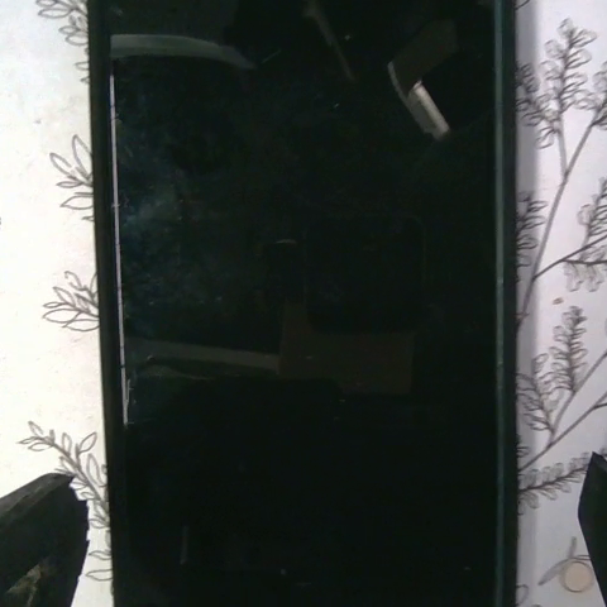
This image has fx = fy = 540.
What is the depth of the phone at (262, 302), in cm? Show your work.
True size ~ 7.9 cm
Edge pixels: (102, 306), (500, 298)
Size in the image = sqrt((500 - 102)**2 + (306 - 298)**2) = 398 px
Depth = focal length * true size / size in the image = 540 * 7.9 / 398 = 10.7 cm
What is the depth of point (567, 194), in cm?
10.9
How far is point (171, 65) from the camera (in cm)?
10.1
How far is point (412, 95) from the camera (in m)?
0.104
